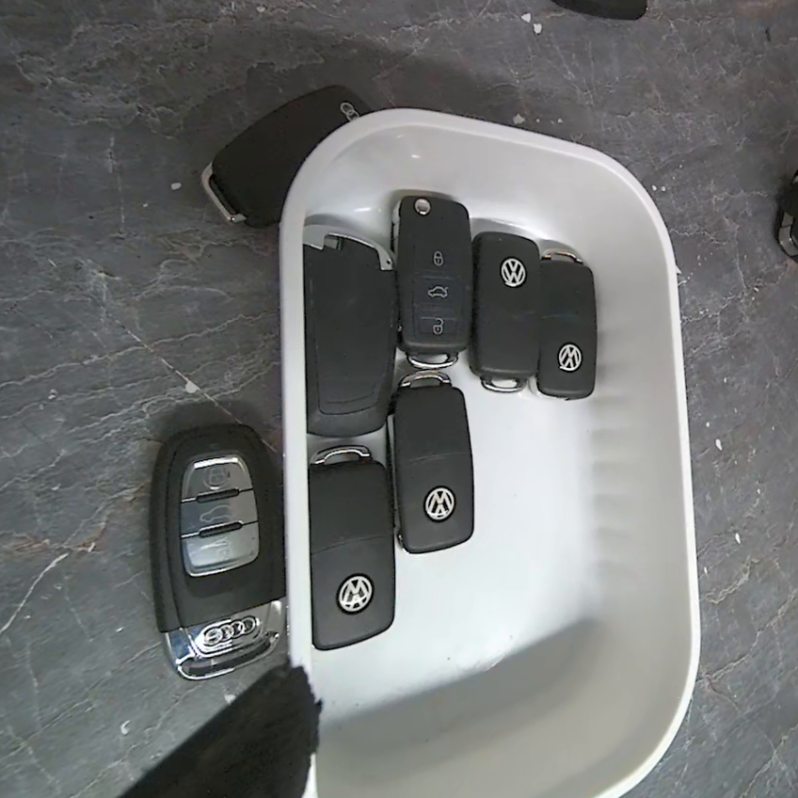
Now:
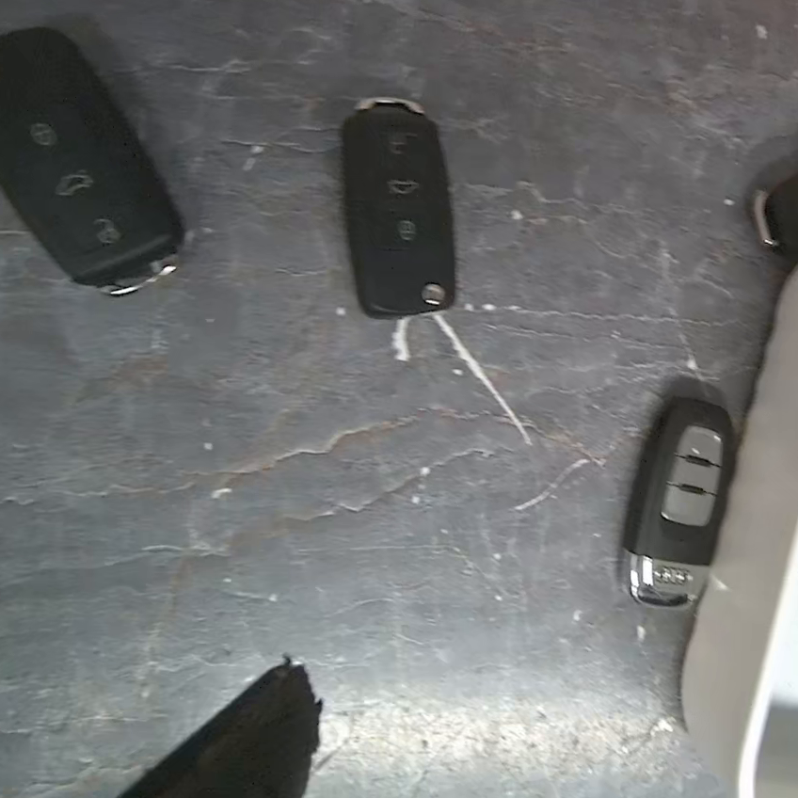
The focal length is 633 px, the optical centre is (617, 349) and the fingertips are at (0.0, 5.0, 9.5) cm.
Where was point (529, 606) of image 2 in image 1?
[40, 754]
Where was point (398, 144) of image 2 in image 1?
out of view
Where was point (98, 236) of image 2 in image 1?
out of view
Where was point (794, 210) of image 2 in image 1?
[252, 173]
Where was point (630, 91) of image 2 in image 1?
out of view
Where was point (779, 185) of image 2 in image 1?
[222, 150]
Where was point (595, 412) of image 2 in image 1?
[56, 495]
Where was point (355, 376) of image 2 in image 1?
out of view
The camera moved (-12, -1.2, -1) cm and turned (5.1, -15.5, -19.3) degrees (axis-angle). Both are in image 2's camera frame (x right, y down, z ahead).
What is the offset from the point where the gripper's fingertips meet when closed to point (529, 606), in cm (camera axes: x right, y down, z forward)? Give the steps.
Match in image 1: (40, 754)
Lens distortion: small
Corrected for the turn = (40, 754) rotated by (-5.1, 15.5, 19.3) degrees = (192, 587)
Disparity in x = 192 - 529 = -337 px
Pixels from centre = 192 - 617 = -425 px
Depth = (focal length * move right - pixels from centre * move ahead) / disparity = (633 * (-12) - (-425) * (-1)) / (-337) = (-7596 - 425) / (-337) = -8021 / (-337) = 23.8 cm
Right of the camera ~ -3.3 cm
Down from the camera ~ 9.1 cm
Offset = (right, down, depth) - fingertips = (-3.3, 9.1, 23.8) - (0.0, 5.0, 9.5) = (-3.3, 4.1, 14.3) cm
Between the fingers? no
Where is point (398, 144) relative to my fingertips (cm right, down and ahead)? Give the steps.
Match in image 1: out of view, so can't triangulate
Depth by eye ~ 21.0 cm
Right of the camera ~ -7.3 cm
Down from the camera ~ -6.3 cm
Offset = (right, down, depth) - fingertips = (-7.3, -6.3, 21.0) - (0.0, 5.0, 9.5) = (-7.3, -11.3, 11.5) cm
Between the fingers? no
